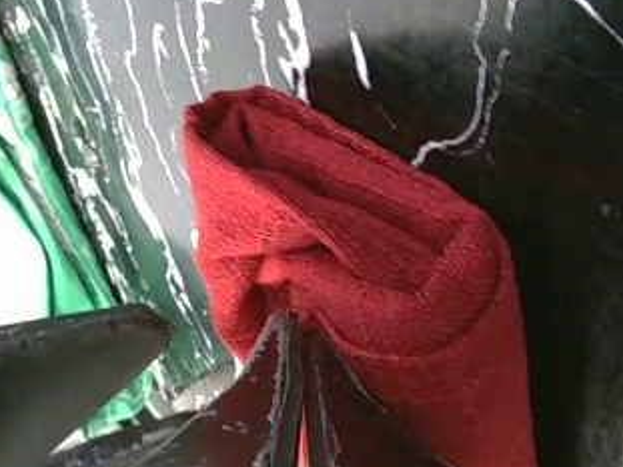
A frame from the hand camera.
- camera depth of the spot at (269, 355): 121 millimeters
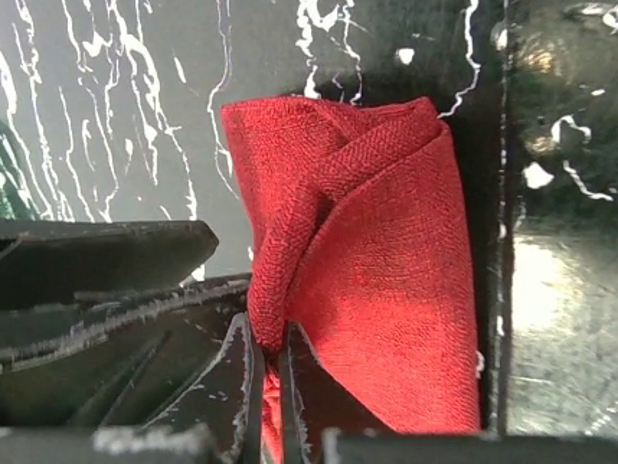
- camera depth of the spot at (234, 224): 235 millimeters
